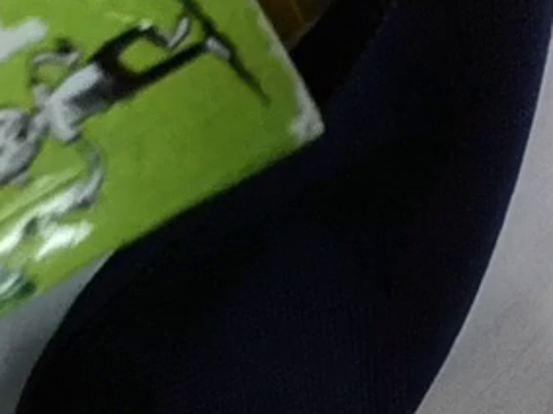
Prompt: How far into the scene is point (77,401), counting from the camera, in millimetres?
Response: about 93 mm

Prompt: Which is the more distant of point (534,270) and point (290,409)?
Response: point (534,270)

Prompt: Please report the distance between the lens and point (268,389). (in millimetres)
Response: about 94 mm

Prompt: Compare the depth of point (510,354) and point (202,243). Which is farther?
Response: point (510,354)

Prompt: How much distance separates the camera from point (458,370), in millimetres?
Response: about 126 mm

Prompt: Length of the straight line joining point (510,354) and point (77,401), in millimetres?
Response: about 83 mm

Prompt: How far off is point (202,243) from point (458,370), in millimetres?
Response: about 62 mm

